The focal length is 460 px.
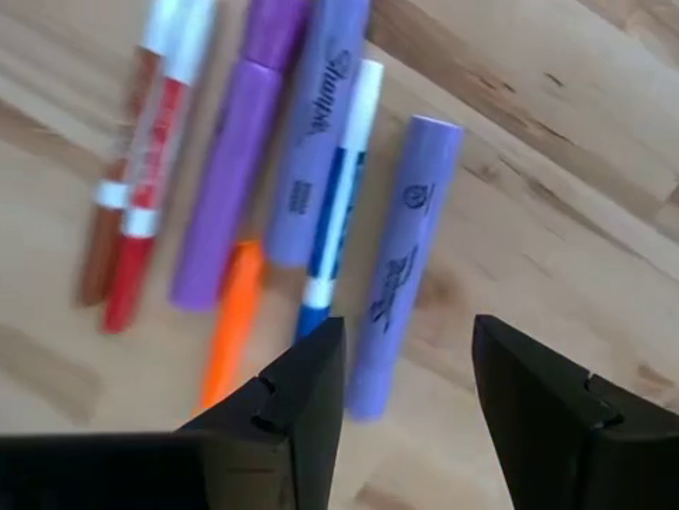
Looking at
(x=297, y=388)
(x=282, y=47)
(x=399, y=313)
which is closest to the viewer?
(x=297, y=388)

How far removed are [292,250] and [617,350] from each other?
0.133 meters

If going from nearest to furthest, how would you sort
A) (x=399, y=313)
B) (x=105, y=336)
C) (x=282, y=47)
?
1. (x=282, y=47)
2. (x=399, y=313)
3. (x=105, y=336)

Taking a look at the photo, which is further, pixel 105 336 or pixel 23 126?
pixel 105 336

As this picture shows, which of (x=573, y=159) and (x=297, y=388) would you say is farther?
(x=573, y=159)

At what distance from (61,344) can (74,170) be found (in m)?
0.083

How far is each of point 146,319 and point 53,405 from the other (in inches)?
2.95

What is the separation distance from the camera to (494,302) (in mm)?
176

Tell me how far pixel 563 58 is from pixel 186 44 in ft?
0.414

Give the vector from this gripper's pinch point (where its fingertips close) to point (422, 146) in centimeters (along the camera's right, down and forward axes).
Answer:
(1.0, -5.4, 4.2)

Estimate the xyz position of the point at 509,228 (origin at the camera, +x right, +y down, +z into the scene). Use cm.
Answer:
(6.3, -1.0, 16.6)

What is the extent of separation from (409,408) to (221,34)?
16.4 cm

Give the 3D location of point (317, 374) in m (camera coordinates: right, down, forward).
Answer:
(-0.003, 0.019, 0.075)

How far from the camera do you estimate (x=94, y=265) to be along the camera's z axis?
0.626 ft

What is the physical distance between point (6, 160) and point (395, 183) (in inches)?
6.13

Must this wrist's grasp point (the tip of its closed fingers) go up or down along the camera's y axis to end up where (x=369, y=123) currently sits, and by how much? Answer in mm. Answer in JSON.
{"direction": "up", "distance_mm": 63}

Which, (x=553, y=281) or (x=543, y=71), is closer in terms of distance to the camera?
(x=543, y=71)

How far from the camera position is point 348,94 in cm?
14.8

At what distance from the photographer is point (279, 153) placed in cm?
17.0

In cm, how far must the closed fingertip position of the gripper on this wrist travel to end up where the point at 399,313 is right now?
6.1

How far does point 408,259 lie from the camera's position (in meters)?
0.162

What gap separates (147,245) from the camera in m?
0.187

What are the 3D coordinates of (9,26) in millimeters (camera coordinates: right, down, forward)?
(-119, -82, 172)

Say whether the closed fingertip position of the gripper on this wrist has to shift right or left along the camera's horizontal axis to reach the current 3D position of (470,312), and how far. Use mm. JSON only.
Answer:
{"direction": "right", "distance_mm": 35}

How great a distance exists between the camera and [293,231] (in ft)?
0.537

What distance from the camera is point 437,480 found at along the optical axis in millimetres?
208

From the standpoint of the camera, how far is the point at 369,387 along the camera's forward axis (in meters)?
0.181
